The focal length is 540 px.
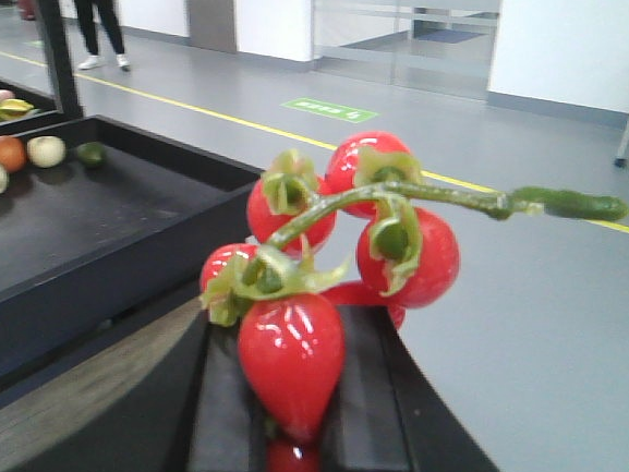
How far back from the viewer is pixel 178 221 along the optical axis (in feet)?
2.911

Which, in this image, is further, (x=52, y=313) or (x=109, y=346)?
(x=109, y=346)

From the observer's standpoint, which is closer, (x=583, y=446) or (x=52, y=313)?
(x=52, y=313)

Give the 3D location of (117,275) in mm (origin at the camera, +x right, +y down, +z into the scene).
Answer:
(-306, 61, 831)

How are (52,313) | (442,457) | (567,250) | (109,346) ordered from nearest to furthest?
(442,457)
(52,313)
(109,346)
(567,250)

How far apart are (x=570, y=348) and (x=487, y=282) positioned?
0.402 meters

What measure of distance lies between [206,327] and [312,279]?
0.90 inches

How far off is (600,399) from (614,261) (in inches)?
33.48

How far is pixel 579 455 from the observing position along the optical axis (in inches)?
56.46

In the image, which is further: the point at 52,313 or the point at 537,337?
the point at 537,337

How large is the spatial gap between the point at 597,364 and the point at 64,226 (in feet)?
5.157

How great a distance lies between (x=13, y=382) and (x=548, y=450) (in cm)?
126.3

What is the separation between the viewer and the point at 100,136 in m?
1.445

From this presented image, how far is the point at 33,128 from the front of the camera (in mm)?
1428

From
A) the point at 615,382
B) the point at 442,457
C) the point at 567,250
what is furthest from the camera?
the point at 567,250

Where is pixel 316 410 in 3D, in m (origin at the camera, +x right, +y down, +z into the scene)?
(0.000, 0.028, 0.090)

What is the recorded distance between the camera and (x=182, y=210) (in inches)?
42.28

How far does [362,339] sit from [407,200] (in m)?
0.029

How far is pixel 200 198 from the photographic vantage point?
1.118 metres

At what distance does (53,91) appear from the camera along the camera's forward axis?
136.5 cm

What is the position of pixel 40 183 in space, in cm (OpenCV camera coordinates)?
(-62.4, -11.9, 120.7)

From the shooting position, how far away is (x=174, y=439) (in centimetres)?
7.3

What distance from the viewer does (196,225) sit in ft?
3.025
